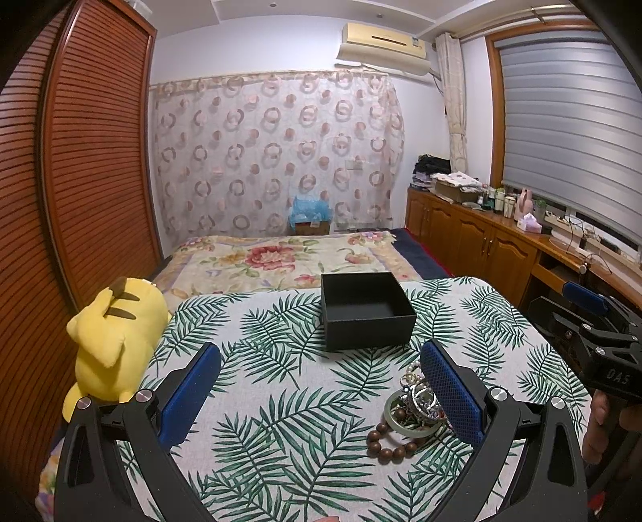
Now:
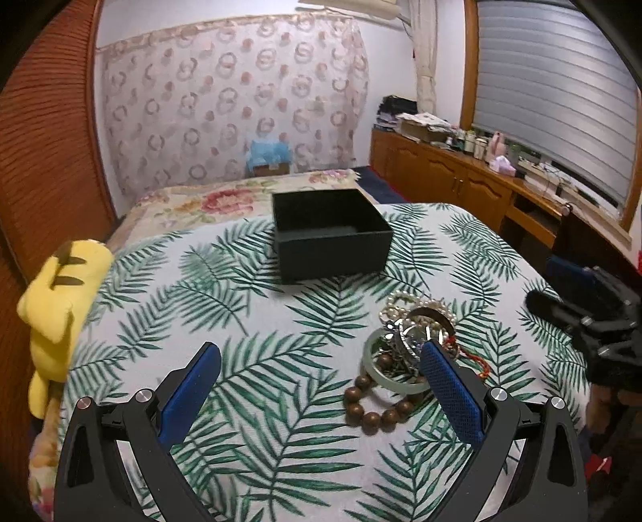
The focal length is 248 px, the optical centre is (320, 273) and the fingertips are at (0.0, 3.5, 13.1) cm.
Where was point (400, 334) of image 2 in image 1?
[412, 395]
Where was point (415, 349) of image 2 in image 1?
[422, 406]
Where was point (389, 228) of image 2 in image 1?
[415, 310]
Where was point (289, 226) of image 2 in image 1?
[334, 301]
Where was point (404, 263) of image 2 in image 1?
[425, 337]
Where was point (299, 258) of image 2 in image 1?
[342, 333]
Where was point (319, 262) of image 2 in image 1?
[357, 337]
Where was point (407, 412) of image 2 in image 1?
[412, 450]
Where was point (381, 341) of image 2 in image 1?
[399, 399]
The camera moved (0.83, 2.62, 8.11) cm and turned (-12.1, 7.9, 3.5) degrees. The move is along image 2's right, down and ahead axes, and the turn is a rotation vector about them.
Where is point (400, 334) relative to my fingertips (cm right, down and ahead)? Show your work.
Match in image 1: (412, 395)
Lens distortion: too large to triangulate
Estimated depth: about 18.3 cm
Right of the camera: about 6.3 cm
Down from the camera: about 4.8 cm
Offset = (right, down, depth) - fingertips = (6.3, 4.8, 18.3) - (0.0, 3.5, 13.1) = (6.3, 1.3, 5.2) cm
Would closing now pinch that exact spot? no
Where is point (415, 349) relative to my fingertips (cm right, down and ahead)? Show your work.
Match in image 1: (422, 406)
Lens distortion: too large to triangulate
Estimated depth: about 17.6 cm
Right of the camera: about 7.4 cm
Down from the camera: about 5.9 cm
Offset = (right, down, depth) - fingertips = (7.4, 5.9, 17.6) - (0.0, 3.5, 13.1) = (7.4, 2.4, 4.5) cm
Would closing now pinch that exact spot? no
